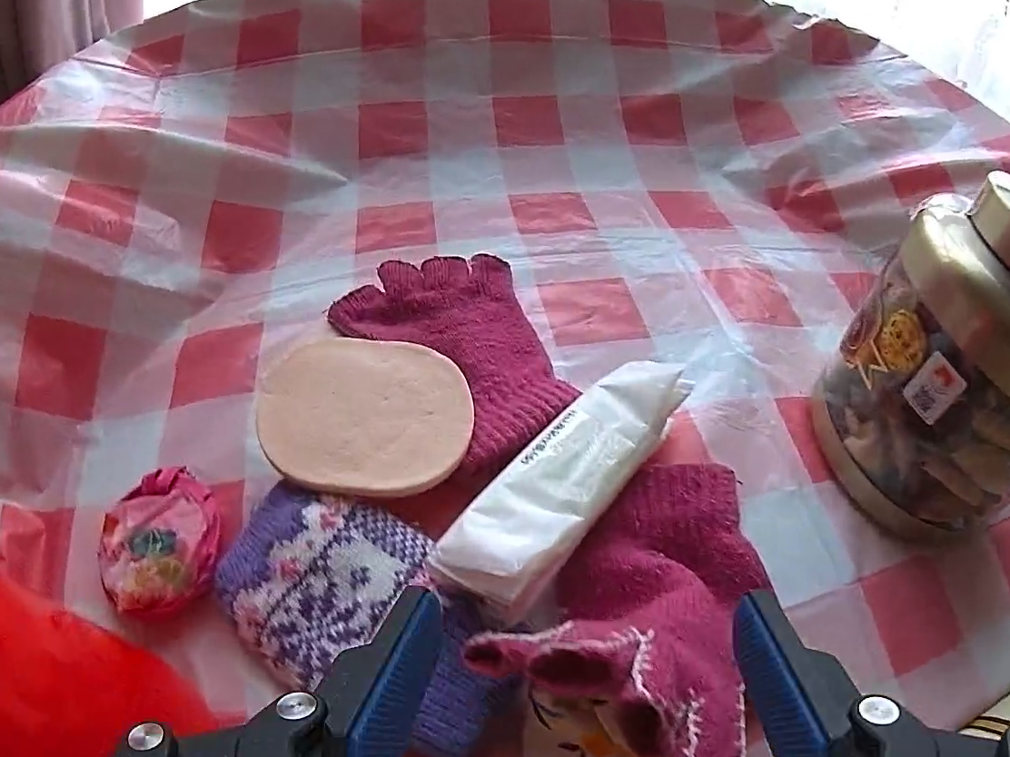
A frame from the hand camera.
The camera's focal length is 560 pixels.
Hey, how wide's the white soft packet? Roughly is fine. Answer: 39 millimetres
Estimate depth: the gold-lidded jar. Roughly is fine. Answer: 175 millimetres
